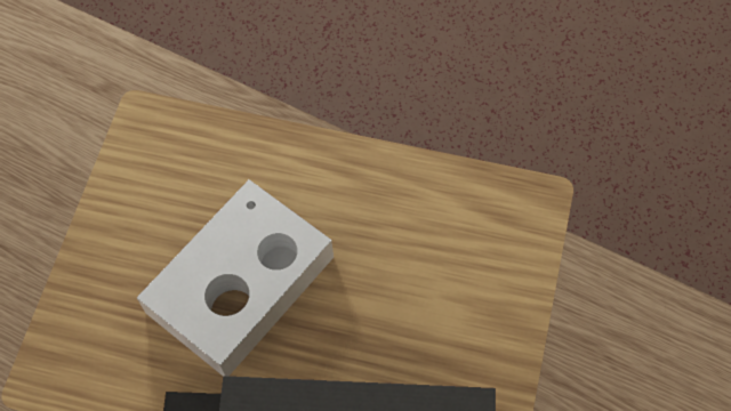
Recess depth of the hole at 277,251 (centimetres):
3 cm
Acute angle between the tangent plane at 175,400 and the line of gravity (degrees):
90 degrees
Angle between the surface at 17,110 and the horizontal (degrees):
0 degrees
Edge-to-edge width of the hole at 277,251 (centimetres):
4 cm
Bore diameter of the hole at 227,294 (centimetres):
4 cm
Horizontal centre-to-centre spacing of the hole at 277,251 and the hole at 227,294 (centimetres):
6 cm
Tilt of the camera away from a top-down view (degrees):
26 degrees
